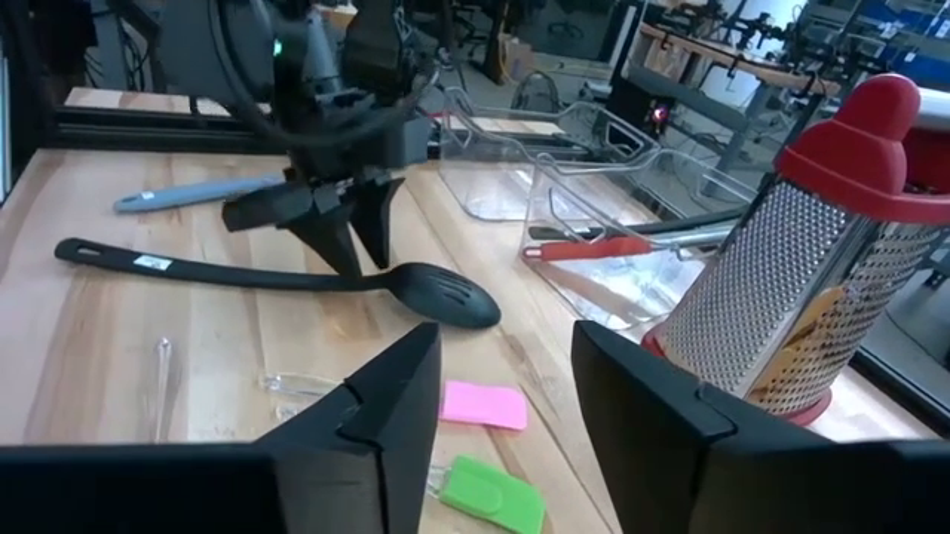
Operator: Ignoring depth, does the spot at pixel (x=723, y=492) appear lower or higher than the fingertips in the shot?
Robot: Lower
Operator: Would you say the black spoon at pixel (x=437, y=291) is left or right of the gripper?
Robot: Left
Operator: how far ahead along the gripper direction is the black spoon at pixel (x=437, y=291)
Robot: ~27.3 centimetres
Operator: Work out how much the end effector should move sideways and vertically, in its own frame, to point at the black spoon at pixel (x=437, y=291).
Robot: Left by 4.1 centimetres and down by 10.6 centimetres
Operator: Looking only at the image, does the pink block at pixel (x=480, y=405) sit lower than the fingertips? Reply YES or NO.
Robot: YES
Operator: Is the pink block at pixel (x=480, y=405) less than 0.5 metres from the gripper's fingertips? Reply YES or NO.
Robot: YES
